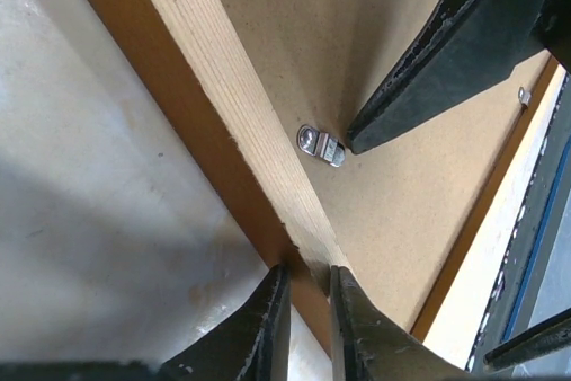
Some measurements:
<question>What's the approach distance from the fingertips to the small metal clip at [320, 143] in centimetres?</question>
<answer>3.1</answer>
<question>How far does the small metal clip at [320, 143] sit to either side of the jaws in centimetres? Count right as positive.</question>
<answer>0.3</answer>
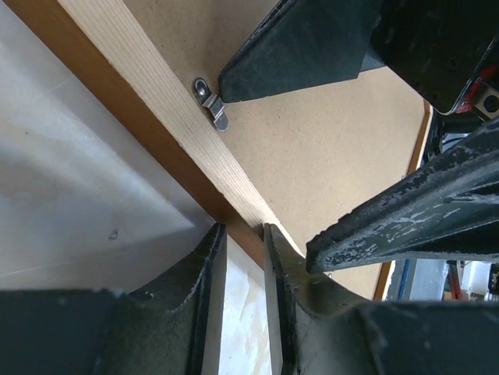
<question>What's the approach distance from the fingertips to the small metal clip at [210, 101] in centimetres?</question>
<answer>2.5</answer>
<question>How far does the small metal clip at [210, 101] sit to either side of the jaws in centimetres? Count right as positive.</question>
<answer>-1.3</answer>
